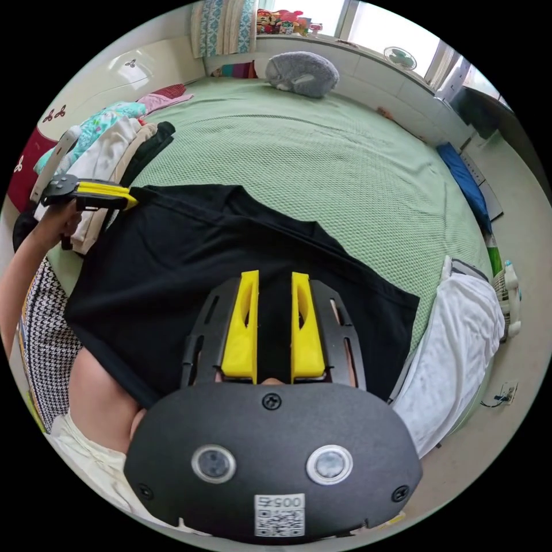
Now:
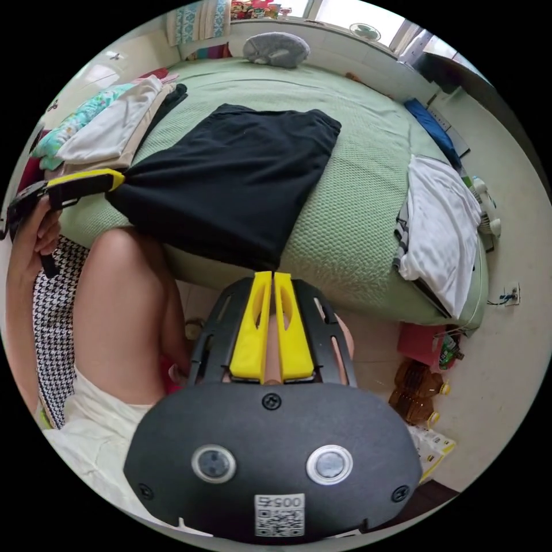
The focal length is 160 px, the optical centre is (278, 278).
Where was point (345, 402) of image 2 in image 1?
on the gripper
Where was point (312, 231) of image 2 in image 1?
hidden
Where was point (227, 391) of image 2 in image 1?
on the gripper
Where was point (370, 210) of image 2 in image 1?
hidden
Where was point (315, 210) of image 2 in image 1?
hidden
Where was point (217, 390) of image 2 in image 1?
on the gripper
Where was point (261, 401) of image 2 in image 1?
on the gripper
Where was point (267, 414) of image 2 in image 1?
on the gripper
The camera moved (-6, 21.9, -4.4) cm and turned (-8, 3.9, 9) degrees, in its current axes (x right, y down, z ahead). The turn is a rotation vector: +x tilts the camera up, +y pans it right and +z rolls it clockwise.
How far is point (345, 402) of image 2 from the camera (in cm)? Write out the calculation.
In image 1: it moves with the camera, so can't triangulate
Depth by eye: about 4.3 cm
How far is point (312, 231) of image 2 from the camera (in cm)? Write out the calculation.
In image 1: hidden, so can't triangulate
Depth by eye: about 21.7 cm
